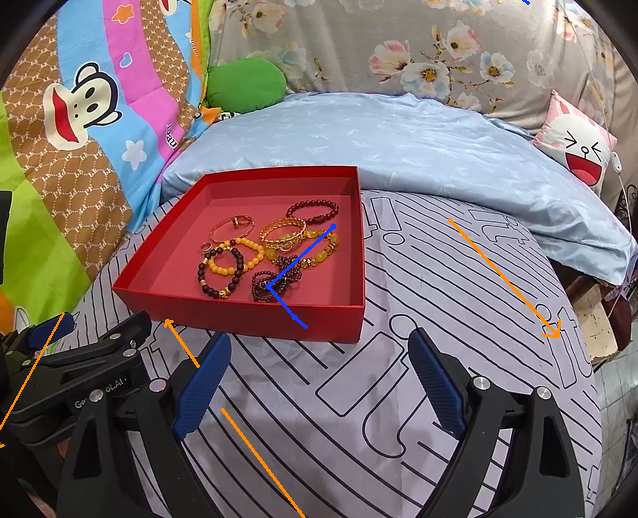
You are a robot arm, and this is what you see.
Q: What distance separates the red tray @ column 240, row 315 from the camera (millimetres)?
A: 178 mm
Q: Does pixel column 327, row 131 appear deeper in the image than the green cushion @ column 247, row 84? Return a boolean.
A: false
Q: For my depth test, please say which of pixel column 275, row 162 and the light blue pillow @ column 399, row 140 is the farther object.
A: the light blue pillow @ column 399, row 140
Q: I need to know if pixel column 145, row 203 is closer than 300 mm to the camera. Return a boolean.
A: false
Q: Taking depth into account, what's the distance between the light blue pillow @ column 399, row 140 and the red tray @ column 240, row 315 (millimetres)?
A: 481 mm
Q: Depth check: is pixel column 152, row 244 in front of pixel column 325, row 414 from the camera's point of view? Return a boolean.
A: false
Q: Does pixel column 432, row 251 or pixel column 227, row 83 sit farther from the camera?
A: pixel column 227, row 83
